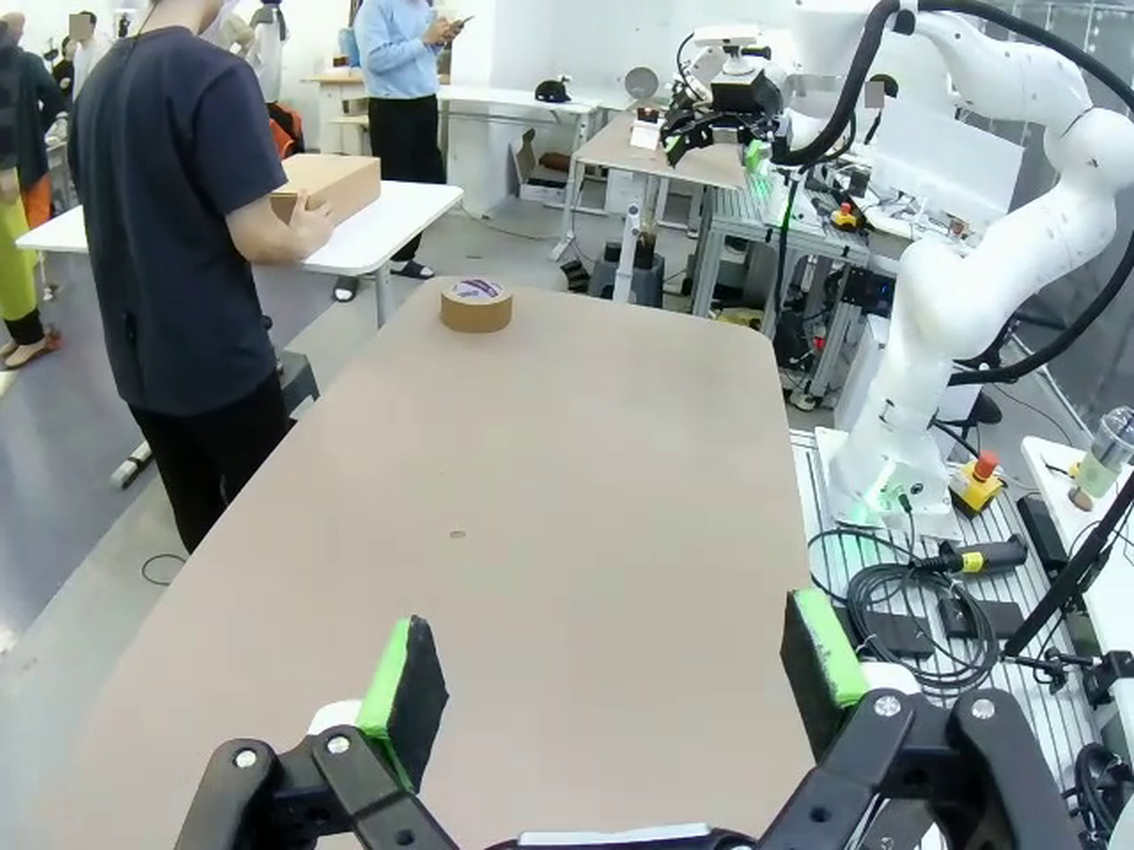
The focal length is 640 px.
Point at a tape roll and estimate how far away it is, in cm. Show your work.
Location: (475, 307)
Edges: (440, 305), (512, 305)
Apparent size = 512 - 440 = 72 px
Actual size ≈ 10.8 cm
Distance from the camera = focal length * actual size / apparent size = 640 * 10.8 / 72 = 96.0 cm
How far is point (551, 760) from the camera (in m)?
0.437
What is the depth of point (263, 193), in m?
0.782
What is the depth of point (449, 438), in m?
0.729
